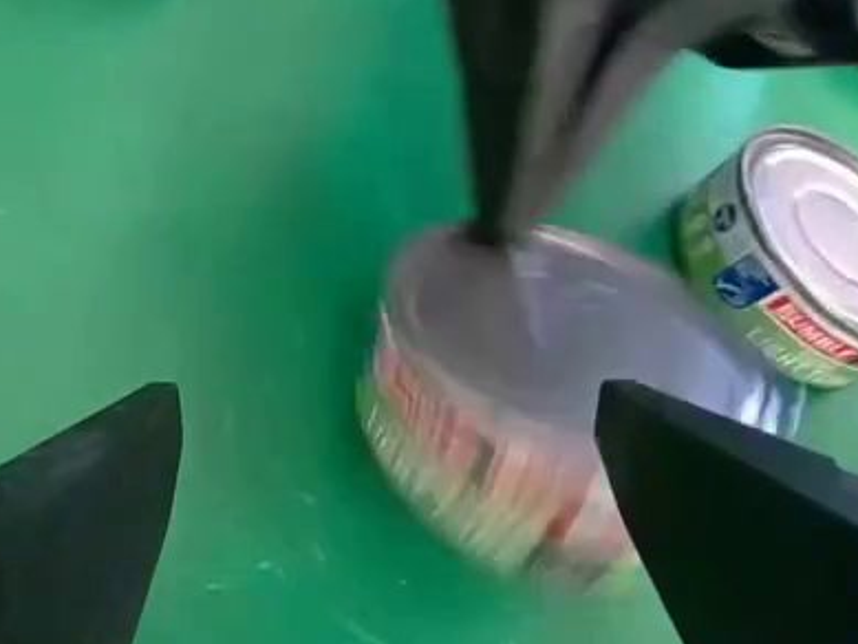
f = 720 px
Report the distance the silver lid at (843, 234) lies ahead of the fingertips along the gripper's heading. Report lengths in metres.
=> 0.125
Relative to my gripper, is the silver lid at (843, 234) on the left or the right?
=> right
